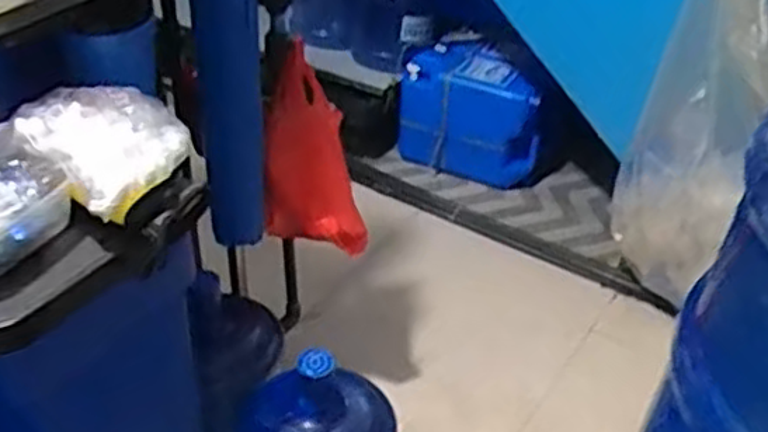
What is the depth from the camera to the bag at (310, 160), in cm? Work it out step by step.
Edge pixels: (300, 40), (346, 253)
True size across the line of sight ≈ 40.2 cm
Size in pixels = sqrt((346 - 300)^2 + (253 - 40)^2) = 218 px
Focal length ≈ 880 px
Depth = focal length * true size / size in pixels = 880 * 40.2 / 218 = 162.3 cm
